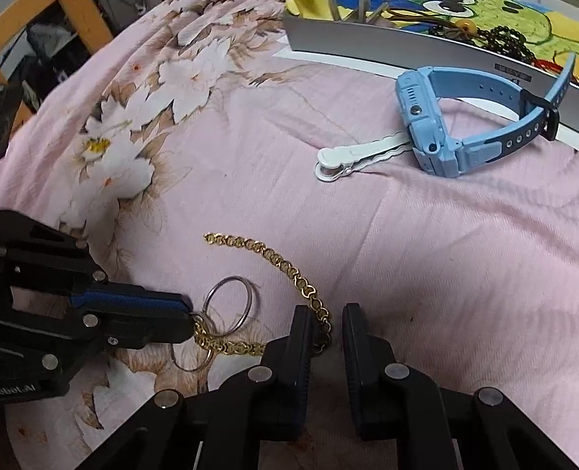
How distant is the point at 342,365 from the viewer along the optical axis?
10.3 cm

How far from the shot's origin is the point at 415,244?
0.118m

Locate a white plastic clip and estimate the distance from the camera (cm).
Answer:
(360, 154), 14.4 cm

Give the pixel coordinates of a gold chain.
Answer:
[277,262]

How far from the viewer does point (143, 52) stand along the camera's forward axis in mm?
292

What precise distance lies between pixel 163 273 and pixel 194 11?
1.304 ft

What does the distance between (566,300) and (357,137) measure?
0.427 feet

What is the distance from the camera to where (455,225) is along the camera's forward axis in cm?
11.6

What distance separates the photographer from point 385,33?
15.9 cm

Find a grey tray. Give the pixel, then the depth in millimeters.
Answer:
[430,50], 148 millimeters

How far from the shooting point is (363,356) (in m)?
0.082

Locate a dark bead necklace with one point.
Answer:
(504, 38)

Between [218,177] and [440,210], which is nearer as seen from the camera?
[440,210]

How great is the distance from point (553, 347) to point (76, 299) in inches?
7.49

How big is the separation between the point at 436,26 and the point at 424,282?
22.2 cm

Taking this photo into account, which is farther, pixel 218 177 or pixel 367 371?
pixel 218 177

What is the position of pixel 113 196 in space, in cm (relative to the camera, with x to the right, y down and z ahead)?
(-12.3, -2.7, 18.6)

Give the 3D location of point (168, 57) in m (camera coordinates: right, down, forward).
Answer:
(-0.142, -0.197, 0.283)

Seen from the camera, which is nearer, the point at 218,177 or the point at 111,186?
the point at 218,177

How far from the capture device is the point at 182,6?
34.8cm

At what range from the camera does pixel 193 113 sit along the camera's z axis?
0.680 ft

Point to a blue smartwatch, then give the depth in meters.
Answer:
(470, 120), 0.140 meters
